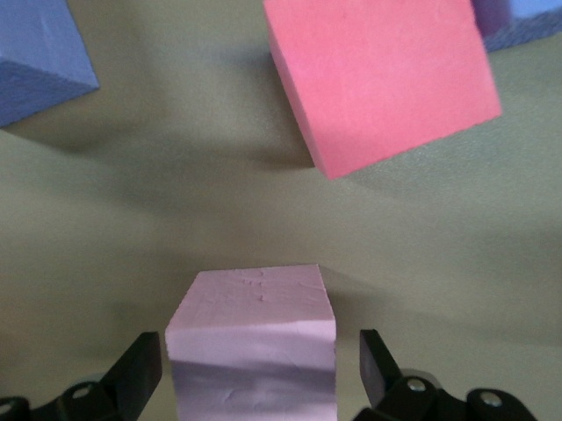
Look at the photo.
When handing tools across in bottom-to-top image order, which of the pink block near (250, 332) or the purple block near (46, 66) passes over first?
the pink block
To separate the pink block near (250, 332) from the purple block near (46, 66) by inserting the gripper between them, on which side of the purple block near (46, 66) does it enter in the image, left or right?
right
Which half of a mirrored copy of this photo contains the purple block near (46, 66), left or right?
right
